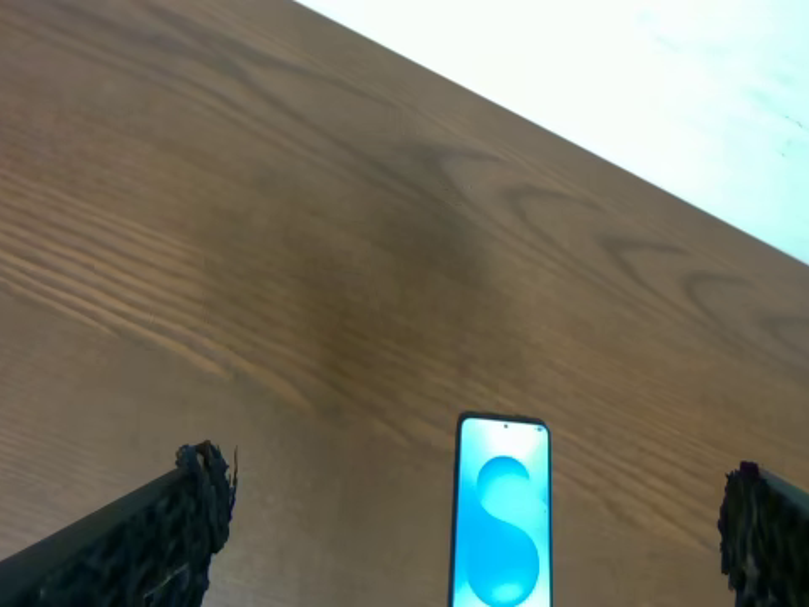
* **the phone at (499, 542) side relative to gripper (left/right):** Right
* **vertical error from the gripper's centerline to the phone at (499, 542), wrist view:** Down by 9.9 inches
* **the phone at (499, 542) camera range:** 15.3 inches
